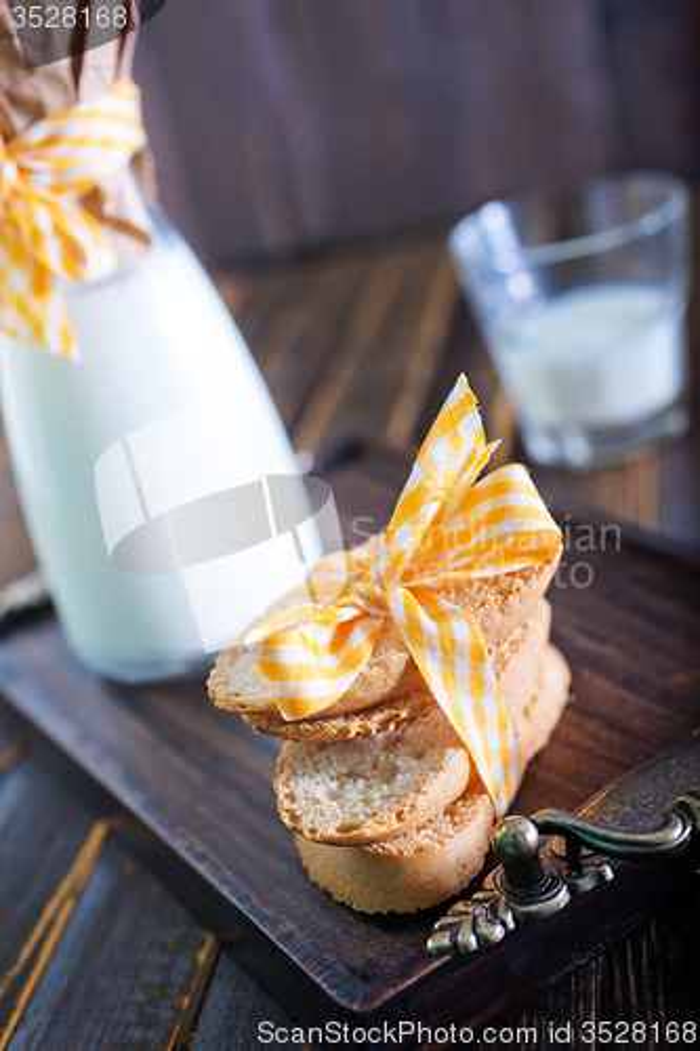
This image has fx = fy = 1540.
The breadth of the glass of milk near [585, 312] is about 73 mm.
By my estimate, the glass rim near [585, 240] is 528 mm from the camera.
The overall length of the glass rim near [585, 240] works out to 85 mm.
